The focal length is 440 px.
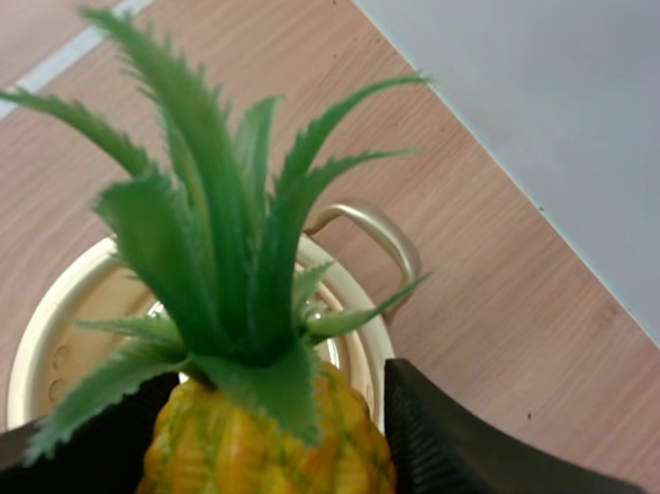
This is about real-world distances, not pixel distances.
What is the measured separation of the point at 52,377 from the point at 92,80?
0.607ft

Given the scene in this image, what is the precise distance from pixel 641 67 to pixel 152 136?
312mm

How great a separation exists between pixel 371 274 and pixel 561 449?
0.505 ft

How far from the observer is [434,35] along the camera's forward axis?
0.276 m

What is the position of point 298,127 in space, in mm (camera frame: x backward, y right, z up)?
(-272, -19, 74)

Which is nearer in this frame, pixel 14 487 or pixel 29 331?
pixel 14 487

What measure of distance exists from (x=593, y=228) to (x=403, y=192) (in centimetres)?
11.9

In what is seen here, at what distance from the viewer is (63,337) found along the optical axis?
0.626 ft

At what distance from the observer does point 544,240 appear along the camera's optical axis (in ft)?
0.873

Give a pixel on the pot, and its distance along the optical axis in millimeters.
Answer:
[53,321], 187 millimeters

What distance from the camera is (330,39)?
0.912 ft

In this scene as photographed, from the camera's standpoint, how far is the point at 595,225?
265 millimetres

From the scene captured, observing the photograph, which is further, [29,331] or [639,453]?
[639,453]

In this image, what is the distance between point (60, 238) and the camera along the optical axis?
261 millimetres

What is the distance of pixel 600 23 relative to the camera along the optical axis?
0.280 meters

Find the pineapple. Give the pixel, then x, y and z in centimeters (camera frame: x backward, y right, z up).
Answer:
(267, 448), at (-7.3, -1.1, -3.5)

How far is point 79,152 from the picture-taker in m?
0.268

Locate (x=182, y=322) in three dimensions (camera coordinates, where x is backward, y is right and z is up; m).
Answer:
(-0.086, -0.029, -0.015)
